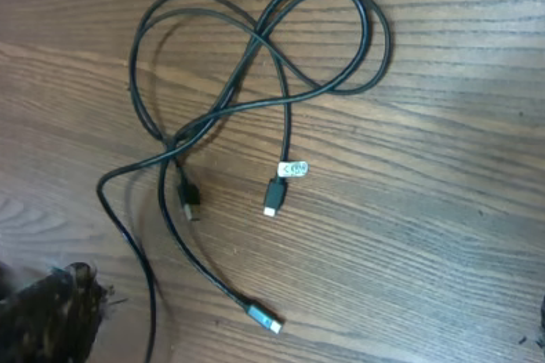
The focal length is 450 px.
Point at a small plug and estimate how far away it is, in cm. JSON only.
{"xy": [275, 192], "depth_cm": 31.6}
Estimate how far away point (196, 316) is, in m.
0.373
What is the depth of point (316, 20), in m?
0.292
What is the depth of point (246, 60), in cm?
31.2
